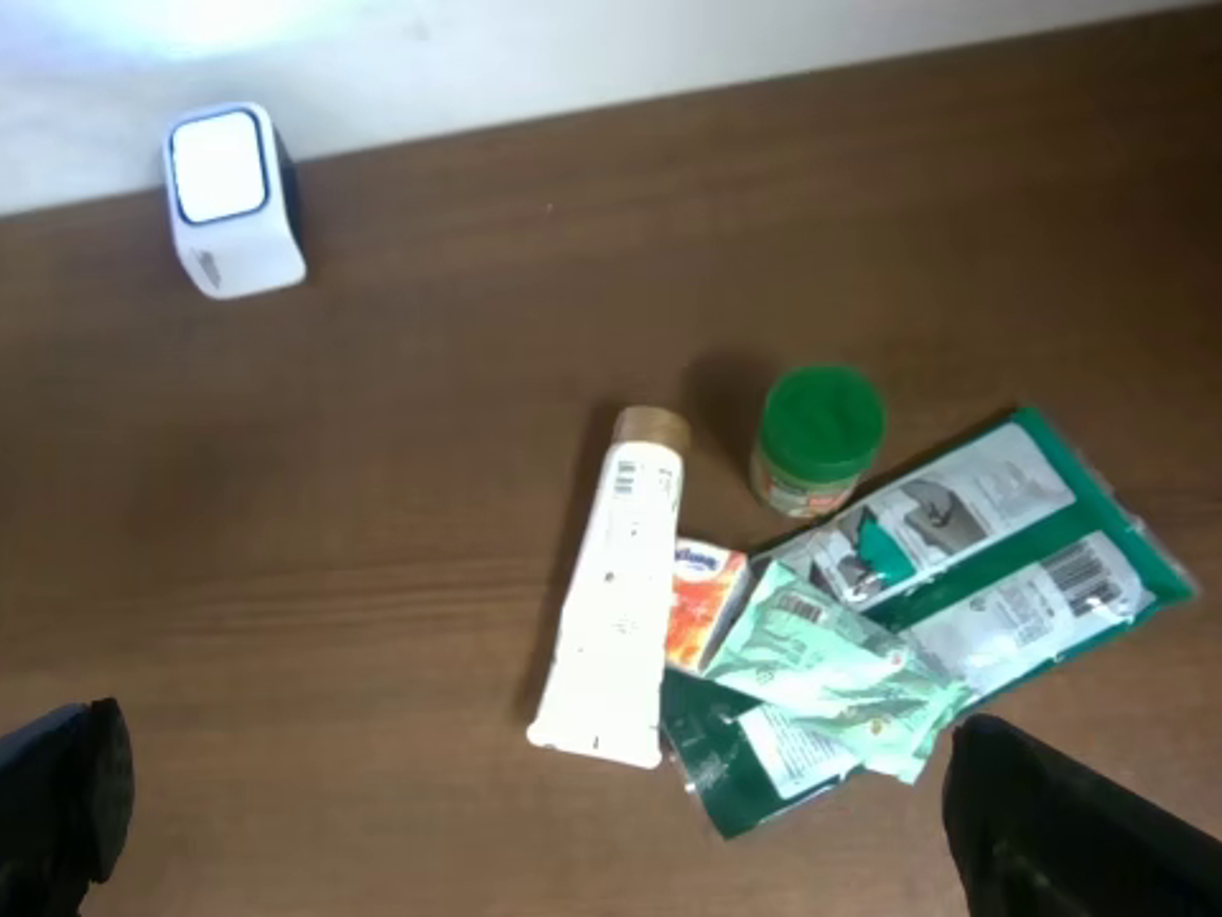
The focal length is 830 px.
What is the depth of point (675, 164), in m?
0.663
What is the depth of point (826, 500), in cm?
49.1
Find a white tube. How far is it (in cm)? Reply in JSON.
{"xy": [602, 699], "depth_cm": 46.7}
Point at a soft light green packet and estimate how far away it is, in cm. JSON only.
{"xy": [810, 658], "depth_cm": 44.9}
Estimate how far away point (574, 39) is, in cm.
64.1
